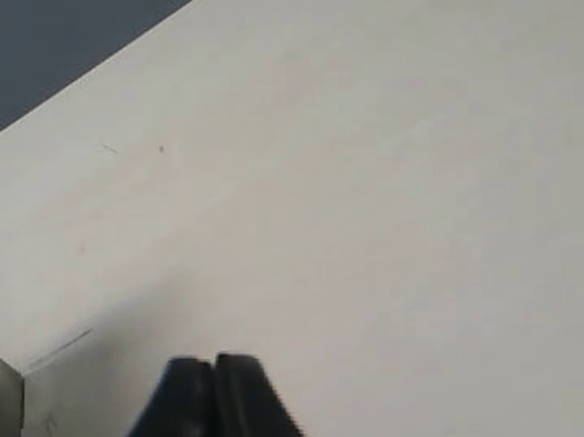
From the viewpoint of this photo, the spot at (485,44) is 40.7 cm away.
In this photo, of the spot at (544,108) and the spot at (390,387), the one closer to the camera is the spot at (390,387).
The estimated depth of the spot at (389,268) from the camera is 34.2 cm.
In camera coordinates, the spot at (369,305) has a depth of 33.4 cm.
